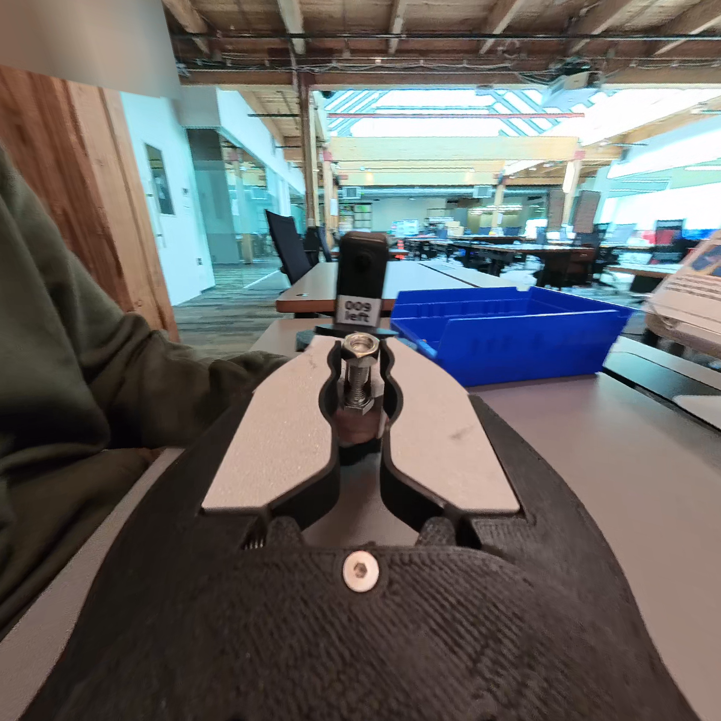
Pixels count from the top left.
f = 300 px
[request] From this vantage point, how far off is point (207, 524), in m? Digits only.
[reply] 0.060
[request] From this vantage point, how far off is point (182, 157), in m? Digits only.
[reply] 4.434
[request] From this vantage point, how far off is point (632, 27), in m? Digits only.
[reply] 3.737
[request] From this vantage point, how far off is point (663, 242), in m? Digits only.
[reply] 3.297
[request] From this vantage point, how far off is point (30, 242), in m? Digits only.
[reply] 0.257
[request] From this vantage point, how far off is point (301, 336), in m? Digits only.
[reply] 0.226
